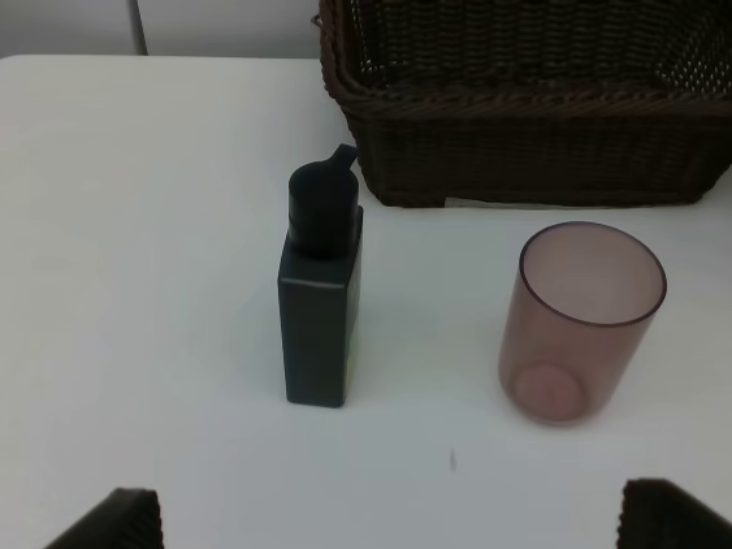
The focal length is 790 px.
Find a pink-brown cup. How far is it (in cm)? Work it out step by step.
Position in the image: (590, 286)
Edges: (520, 407), (617, 230)
Apparent size = sqrt((617 - 520)^2 + (407 - 230)^2) = 202 px
Physical size: about 10.7 cm
Depth = focal length * physical size / apparent size = 790 * 10.7 / 202 = 41.8 cm
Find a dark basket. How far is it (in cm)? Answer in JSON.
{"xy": [571, 103], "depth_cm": 46.2}
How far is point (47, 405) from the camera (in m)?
0.44
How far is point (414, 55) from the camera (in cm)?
63.4
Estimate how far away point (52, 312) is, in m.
0.48
